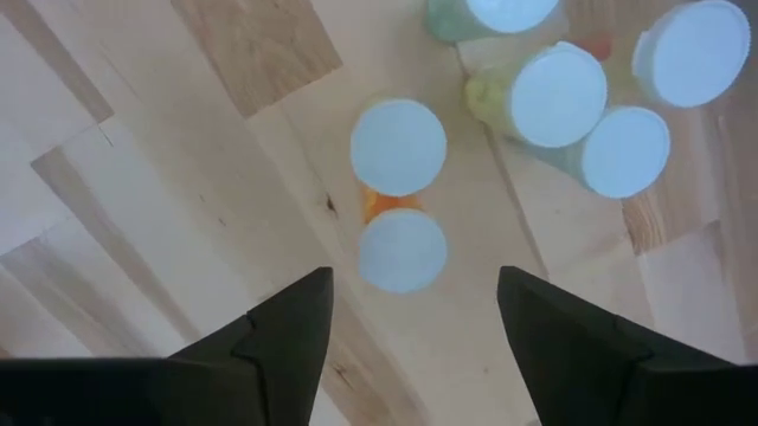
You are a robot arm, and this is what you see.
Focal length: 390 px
**Does the white cap at <398, 140> measure less than 1 centimetre from side to side?
Options: No | Yes**
No

**What's the depth to the white cap at <398, 140>?
Options: 5.2 centimetres | 10.3 centimetres | 1.3 centimetres | 2.6 centimetres**
10.3 centimetres

